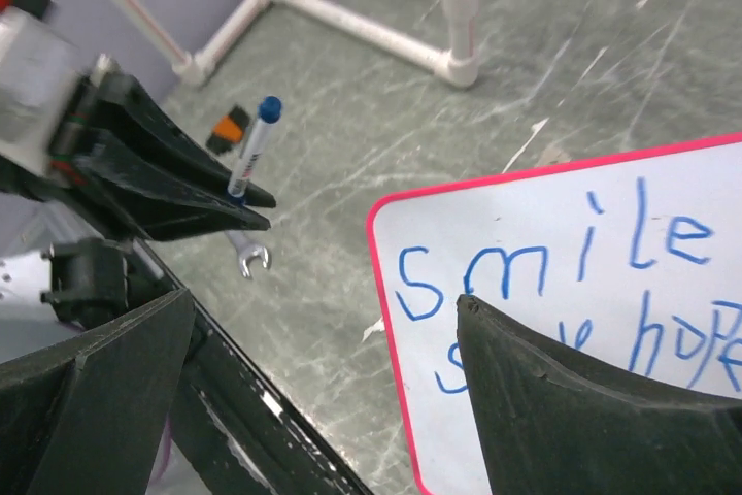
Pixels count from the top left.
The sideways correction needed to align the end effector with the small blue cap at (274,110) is 2.2 cm left.
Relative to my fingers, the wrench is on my left.
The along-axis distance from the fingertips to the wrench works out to 28.0 cm.
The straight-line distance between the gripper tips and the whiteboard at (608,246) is 25.1 cm.
